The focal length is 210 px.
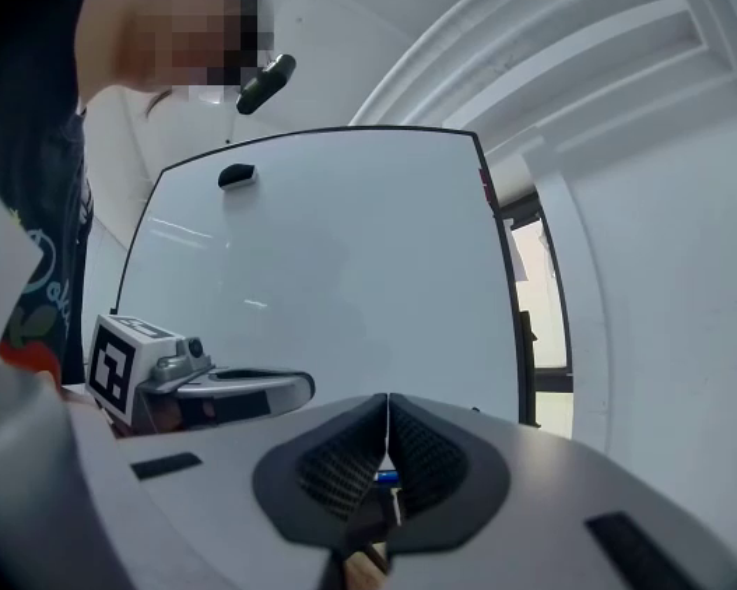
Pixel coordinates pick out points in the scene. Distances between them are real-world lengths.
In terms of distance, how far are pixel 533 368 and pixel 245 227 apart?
2.511 feet

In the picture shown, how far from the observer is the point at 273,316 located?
444 mm

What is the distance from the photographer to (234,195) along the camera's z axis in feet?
1.746

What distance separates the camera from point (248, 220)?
50.7 centimetres

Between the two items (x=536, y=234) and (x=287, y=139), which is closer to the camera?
(x=287, y=139)

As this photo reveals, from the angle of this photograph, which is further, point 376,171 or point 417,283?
point 376,171

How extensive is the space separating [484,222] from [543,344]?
0.715m

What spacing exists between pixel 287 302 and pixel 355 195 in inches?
12.05

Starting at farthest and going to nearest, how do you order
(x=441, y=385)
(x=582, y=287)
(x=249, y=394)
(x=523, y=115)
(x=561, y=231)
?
(x=523, y=115)
(x=561, y=231)
(x=582, y=287)
(x=441, y=385)
(x=249, y=394)

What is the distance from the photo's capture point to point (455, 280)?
43.0 centimetres

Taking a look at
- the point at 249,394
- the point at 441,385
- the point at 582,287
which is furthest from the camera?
the point at 582,287

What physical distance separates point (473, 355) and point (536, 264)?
77.4cm

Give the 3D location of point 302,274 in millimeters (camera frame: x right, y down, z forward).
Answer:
(-146, -45, 460)

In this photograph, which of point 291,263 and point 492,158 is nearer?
point 291,263

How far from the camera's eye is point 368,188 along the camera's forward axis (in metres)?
0.498

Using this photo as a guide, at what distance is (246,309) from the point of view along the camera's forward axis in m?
0.452

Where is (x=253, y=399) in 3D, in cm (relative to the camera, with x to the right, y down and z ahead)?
(-8.3, 7.5, 13.5)

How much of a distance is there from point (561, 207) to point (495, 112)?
21.46 inches

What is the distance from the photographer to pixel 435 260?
1.455 feet

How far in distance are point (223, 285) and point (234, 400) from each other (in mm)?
443

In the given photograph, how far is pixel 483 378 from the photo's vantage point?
1.247 feet

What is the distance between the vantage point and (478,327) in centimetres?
40.4

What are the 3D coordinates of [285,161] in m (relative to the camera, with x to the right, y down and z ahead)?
(-0.249, -0.391, 0.544)
